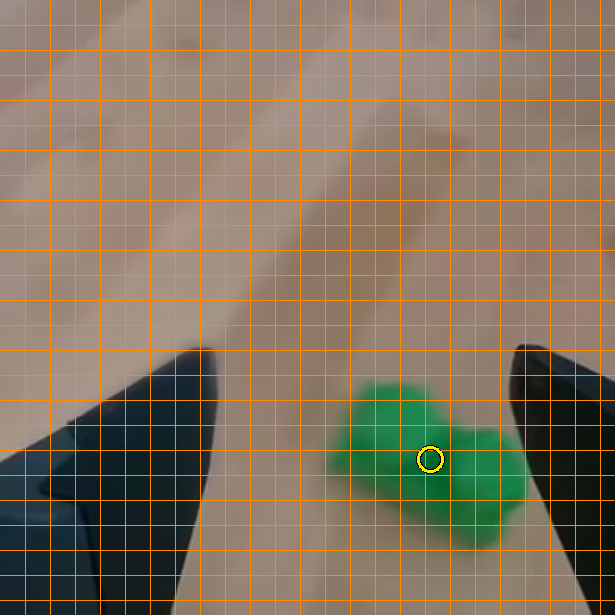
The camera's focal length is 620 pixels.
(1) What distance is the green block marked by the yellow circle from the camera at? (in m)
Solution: About 0.205 m from the camera.
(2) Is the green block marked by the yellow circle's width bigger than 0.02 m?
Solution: Yes.
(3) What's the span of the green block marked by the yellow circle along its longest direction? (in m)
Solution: My estimate is 0.061 m.
